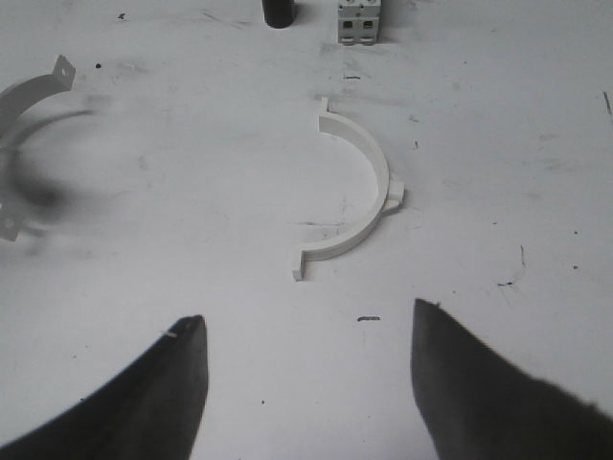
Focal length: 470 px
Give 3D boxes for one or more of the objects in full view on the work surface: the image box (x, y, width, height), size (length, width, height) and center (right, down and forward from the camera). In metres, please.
white semicircular plastic bracket: [292, 98, 112, 183]; [0.157, 0.073, 0.017]; [0.037, -0.033, 0.359] m

